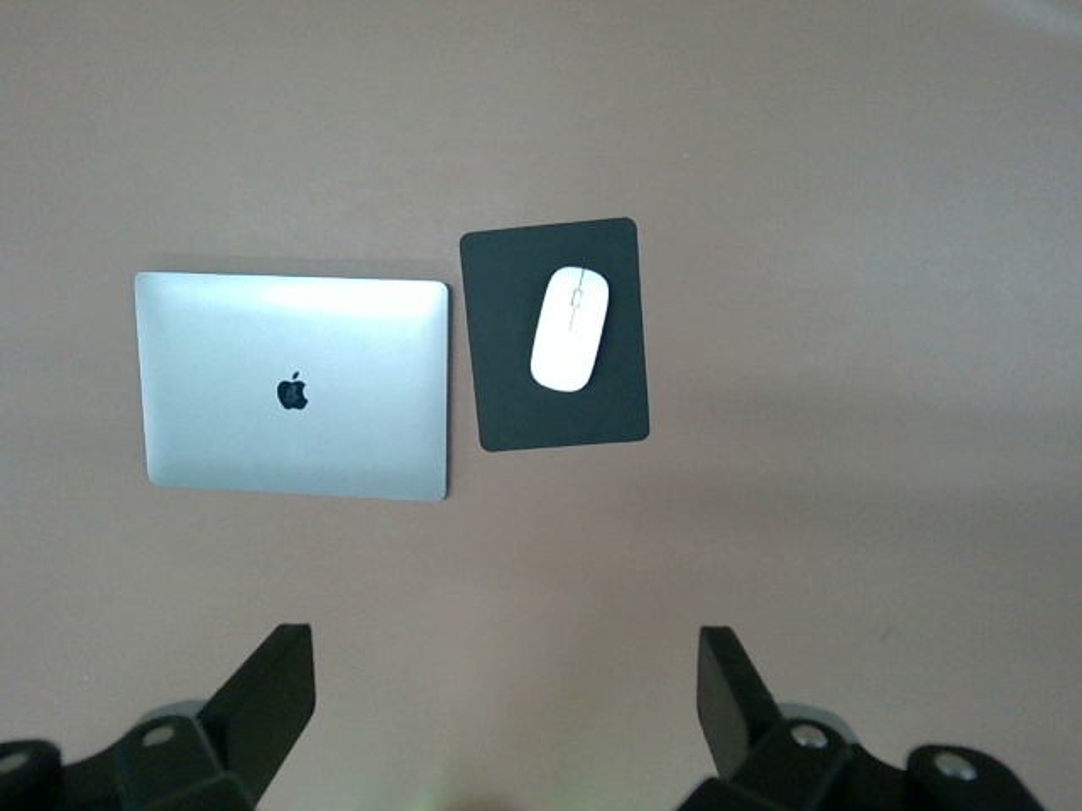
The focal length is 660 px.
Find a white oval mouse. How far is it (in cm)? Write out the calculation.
Position in the image: (572, 328)
Endpoints: (556, 389), (583, 269)
Span in the image = √((583 − 556)² + (389 − 269)²) = 123 px
Physical span ≈ 11.2 cm
Distance from the camera = focal length × physical span ÷ span in the image = 660 × 11.2 ÷ 123 = 60.1 cm
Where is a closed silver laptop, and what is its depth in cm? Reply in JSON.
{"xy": [296, 386], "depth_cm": 63.1}
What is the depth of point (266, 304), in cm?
61.9
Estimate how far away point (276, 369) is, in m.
0.629
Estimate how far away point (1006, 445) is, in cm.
61.6
